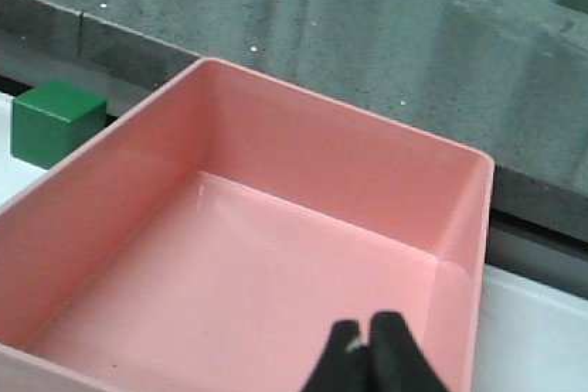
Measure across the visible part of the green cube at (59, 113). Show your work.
Actual span: about 7.1 cm
Endpoints: (10, 148), (90, 92)
Span in pixels = sqrt((90 - 10)^2 + (148 - 92)^2) = 98 px
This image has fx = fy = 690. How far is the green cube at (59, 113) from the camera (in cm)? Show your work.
Distance from the camera = focal length * actual span / span in pixels = 690 * 7.1 / 98 = 50.0 cm
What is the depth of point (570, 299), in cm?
57.4
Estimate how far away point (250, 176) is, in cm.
56.6
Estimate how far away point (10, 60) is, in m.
0.59
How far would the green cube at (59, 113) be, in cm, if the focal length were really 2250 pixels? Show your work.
Distance from the camera = focal length * actual span / span in pixels = 2250 * 7.1 / 98 = 163.0 cm
